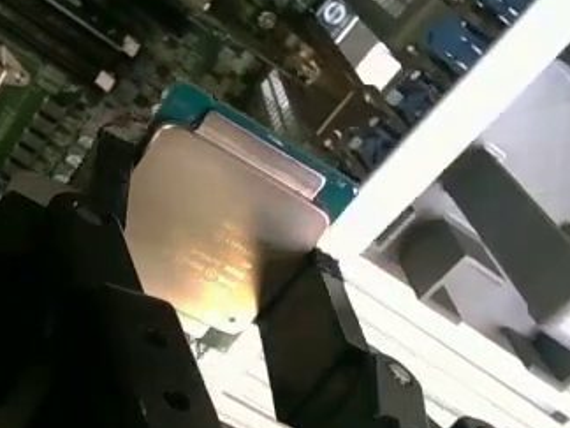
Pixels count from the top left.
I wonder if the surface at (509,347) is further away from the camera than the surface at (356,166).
yes
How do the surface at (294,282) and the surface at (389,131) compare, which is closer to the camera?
the surface at (294,282)
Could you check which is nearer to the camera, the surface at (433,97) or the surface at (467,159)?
the surface at (433,97)
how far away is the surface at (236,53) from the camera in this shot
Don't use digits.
thirty-four centimetres
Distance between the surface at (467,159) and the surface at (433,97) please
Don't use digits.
seventeen centimetres
